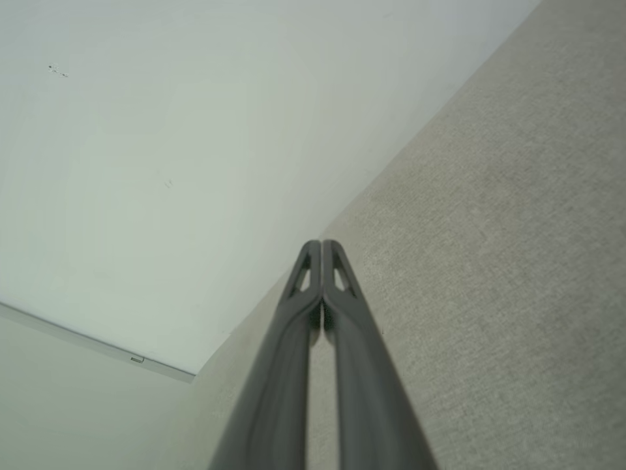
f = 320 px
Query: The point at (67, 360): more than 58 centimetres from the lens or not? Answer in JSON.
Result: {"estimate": true}
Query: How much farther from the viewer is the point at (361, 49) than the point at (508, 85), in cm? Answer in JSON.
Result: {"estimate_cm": 24.2}
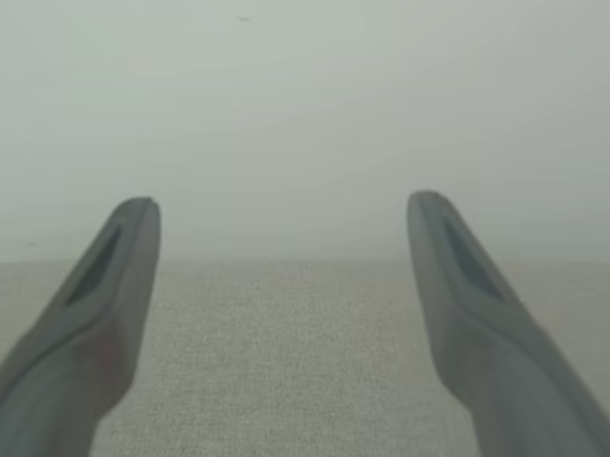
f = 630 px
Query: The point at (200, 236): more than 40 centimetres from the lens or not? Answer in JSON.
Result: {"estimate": true}
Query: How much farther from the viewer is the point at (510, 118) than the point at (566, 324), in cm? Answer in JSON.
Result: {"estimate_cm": 21.8}
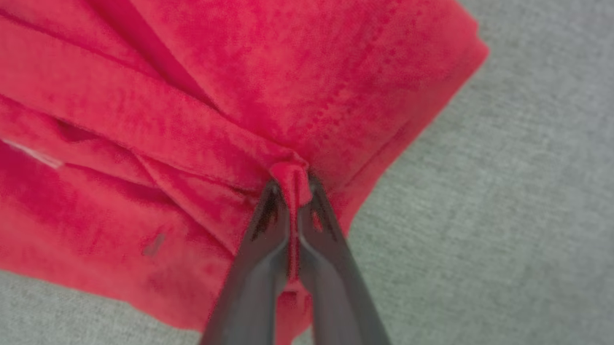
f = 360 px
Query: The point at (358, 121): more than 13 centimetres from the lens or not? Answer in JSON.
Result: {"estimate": false}
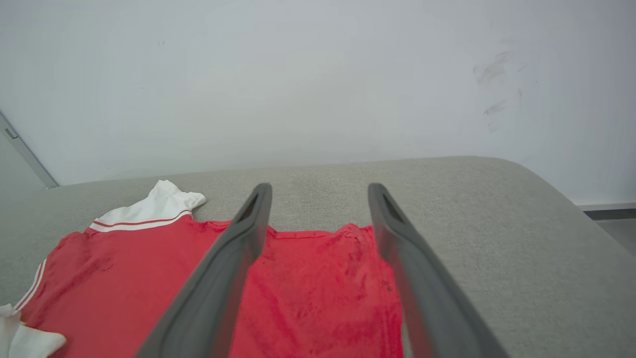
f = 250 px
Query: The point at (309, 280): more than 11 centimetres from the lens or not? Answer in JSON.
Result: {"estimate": true}
